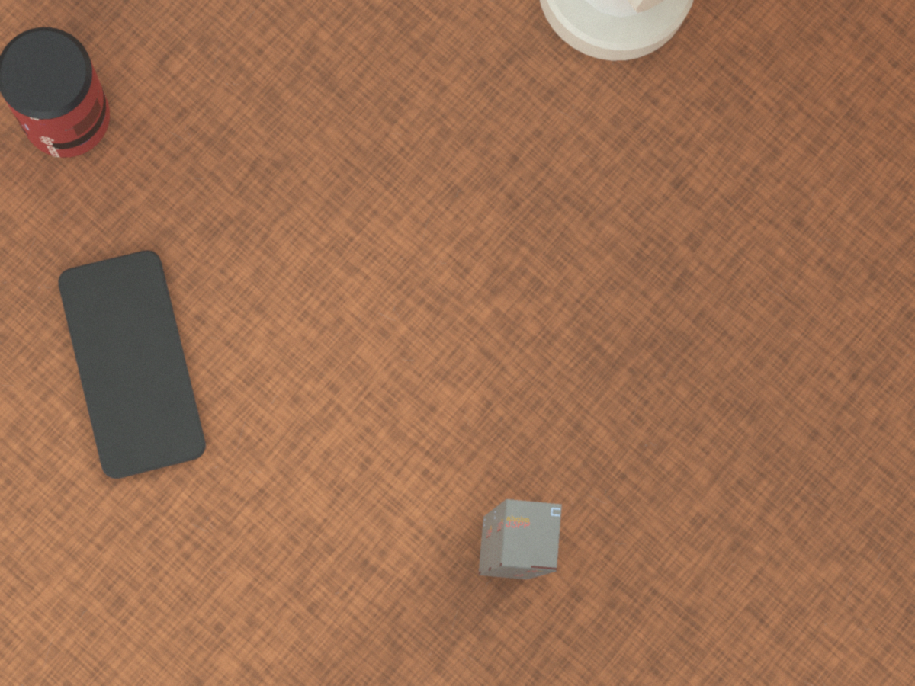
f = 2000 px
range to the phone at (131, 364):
4.8 feet
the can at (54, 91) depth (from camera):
4.5 feet
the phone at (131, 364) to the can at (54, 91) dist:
0.7 feet
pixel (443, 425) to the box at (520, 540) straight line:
0.7 feet
